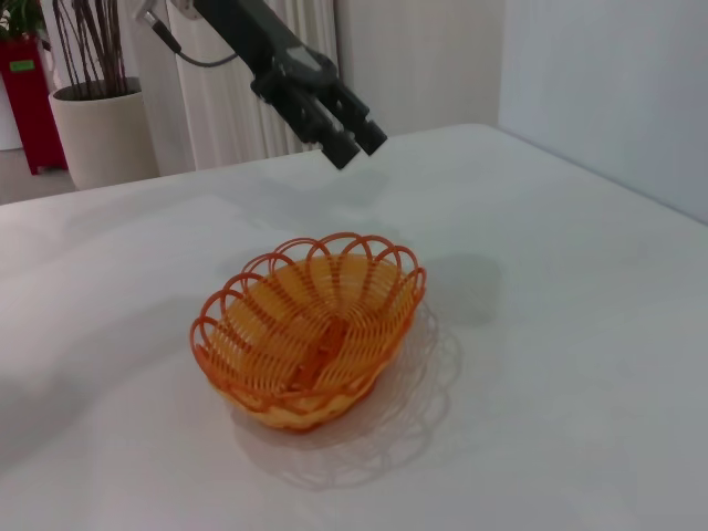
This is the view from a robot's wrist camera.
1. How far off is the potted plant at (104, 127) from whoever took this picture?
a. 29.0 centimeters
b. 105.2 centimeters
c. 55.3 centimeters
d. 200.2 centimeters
d.
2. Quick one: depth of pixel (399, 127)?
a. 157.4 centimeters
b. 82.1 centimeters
a.
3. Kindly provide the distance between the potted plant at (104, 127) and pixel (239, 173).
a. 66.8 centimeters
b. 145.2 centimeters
b.
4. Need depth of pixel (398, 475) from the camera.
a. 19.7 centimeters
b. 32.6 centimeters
b.
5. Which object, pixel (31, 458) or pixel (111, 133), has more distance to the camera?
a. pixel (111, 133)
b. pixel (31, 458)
a.
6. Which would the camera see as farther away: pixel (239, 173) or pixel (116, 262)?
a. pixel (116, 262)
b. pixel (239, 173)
b.
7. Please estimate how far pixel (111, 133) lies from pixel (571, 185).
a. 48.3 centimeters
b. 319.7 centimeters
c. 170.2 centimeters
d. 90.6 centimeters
c.
